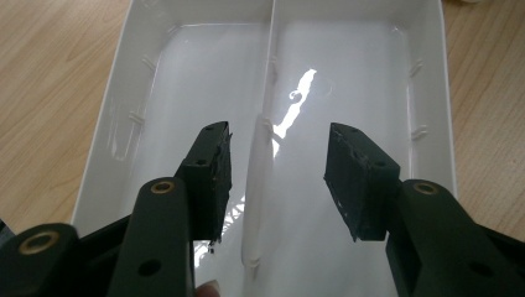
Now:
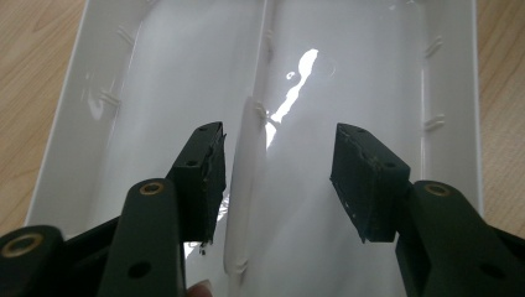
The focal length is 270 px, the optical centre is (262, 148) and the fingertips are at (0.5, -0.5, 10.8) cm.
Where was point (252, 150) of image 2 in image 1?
[262, 160]
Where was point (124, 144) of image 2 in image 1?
[148, 157]
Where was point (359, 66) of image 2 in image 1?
[353, 84]
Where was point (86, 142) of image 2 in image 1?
[116, 156]
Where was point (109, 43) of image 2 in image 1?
[136, 71]
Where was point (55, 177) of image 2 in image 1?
[92, 186]
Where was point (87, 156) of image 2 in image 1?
[117, 168]
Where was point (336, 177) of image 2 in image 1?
[329, 177]
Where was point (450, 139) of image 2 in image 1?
[432, 146]
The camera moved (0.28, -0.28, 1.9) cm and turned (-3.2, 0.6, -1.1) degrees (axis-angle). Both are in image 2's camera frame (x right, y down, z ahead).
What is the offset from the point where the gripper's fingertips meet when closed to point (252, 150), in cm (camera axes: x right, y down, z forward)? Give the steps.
Match in image 1: (262, 160)
Lens distortion: small
Corrected for the turn = (262, 160) rotated by (3.2, -0.6, 1.1) degrees = (259, 145)
Disparity in x = 259 - 252 = 7 px, too small to triangulate
Depth by eye ~ 13.8 cm
Right of the camera = (x - centre x) * depth / focal length = (252 - 262) * 13.8 / 270 = -0.5 cm
Down from the camera = (y - centre y) * depth / focal length = (150 - 148) * 13.8 / 270 = 0.1 cm
Offset = (right, down, depth) - fingertips = (-0.5, 0.1, 13.8) - (0.5, -0.5, 10.8) = (-1.0, 0.6, 3.0) cm
Is that point where the fingertips would close? no
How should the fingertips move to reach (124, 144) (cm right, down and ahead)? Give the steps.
Match in image 1: (148, 157)
Lens distortion: small
Corrected for the turn = (148, 157) rotated by (3.2, -0.6, 1.1) degrees = (145, 140)
Disparity in x = 145 - 124 = 21 px
Pixels from centre = 145 - 262 = -117 px
Depth = (focal length * move right - pixels from centre * move ahead) / disparity = (270 * 0.28 - (-117) * 1.9) / 21 = (75.6 - (-222.3)) / 21 = 297.9 / 21 = 14.2 cm
Right of the camera = (x - centre x) * depth / focal length = (124 - 262) * 14.2 / 270 = -7.3 cm
Down from the camera = (y - centre y) * depth / focal length = (144 - 148) * 14.2 / 270 = -0.2 cm
Offset = (right, down, depth) - fingertips = (-7.3, -0.2, 14.2) - (0.5, -0.5, 10.8) = (-7.8, 0.3, 3.4) cm
Is that point where the fingertips would close? no
